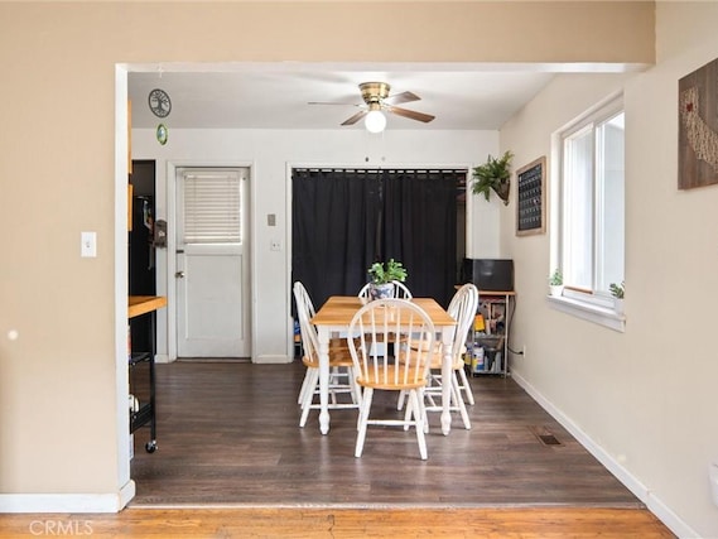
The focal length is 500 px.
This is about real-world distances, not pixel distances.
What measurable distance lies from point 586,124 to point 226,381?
3389mm

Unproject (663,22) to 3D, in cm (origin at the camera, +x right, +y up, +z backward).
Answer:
(127, 103, -208)

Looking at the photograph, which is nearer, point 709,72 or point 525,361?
point 709,72

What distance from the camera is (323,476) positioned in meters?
2.49

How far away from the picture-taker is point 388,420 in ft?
10.2

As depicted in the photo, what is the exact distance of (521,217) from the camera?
4.22 meters

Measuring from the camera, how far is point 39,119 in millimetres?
2181

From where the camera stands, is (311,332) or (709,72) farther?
(311,332)

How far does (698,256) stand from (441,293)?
327cm

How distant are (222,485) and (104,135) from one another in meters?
1.69

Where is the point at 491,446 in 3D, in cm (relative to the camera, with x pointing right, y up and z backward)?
(76, -101, -286)

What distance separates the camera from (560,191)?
11.4 feet

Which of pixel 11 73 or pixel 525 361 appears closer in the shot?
pixel 11 73

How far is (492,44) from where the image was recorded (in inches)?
84.8

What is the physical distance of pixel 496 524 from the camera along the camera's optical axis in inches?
81.7

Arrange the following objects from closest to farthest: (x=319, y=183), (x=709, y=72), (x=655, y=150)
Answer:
(x=709, y=72) → (x=655, y=150) → (x=319, y=183)

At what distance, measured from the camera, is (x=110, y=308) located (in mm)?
2190

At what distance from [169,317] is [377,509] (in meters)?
3.55

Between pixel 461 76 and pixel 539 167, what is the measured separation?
93cm

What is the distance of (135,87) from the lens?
361cm

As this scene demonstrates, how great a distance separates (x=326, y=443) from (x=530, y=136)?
110 inches

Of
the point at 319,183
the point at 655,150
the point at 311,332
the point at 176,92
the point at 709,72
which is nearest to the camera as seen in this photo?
the point at 709,72

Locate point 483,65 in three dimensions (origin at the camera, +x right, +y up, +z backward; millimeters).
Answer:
(549, 898, -2194)
